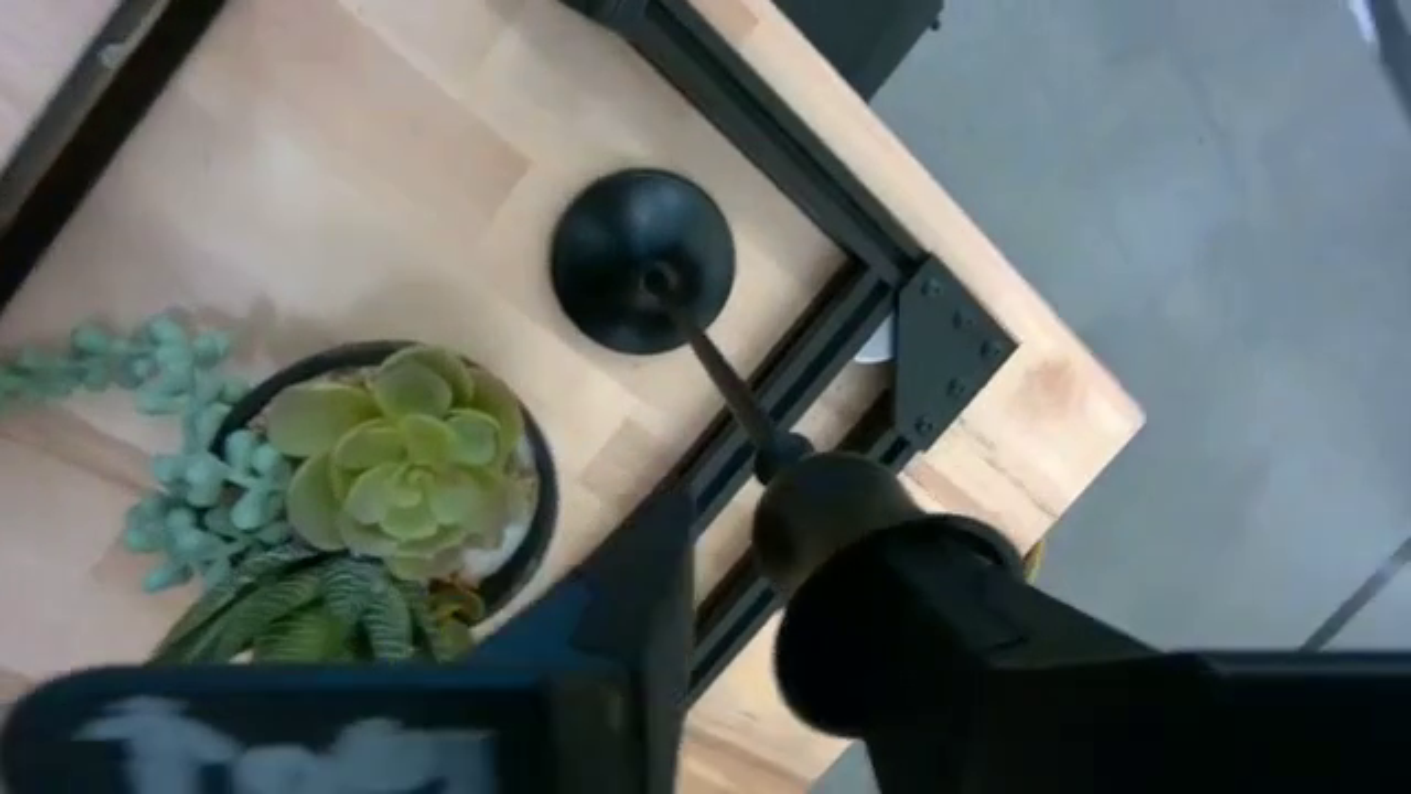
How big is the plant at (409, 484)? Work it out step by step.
Real span ~ 6.4 cm
Edge pixels: (381, 367), (432, 577)
Apparent span = sqrt((432 - 381)**2 + (577 - 367)**2) = 216 px
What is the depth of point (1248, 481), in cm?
159.4
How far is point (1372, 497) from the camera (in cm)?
171.0
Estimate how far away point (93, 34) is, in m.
0.177
